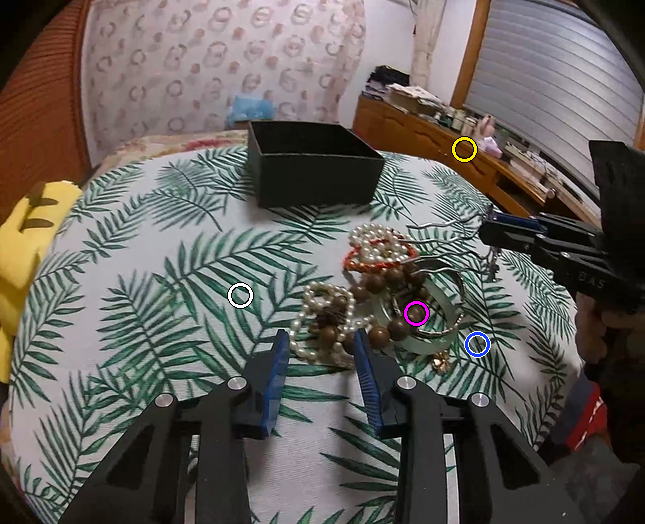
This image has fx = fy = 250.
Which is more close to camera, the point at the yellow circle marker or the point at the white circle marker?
point at the white circle marker
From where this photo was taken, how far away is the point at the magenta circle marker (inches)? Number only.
6.1
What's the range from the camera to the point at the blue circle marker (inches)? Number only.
6.5
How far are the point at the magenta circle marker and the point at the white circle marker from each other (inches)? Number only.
4.6
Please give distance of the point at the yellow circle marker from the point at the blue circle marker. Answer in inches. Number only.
57.7
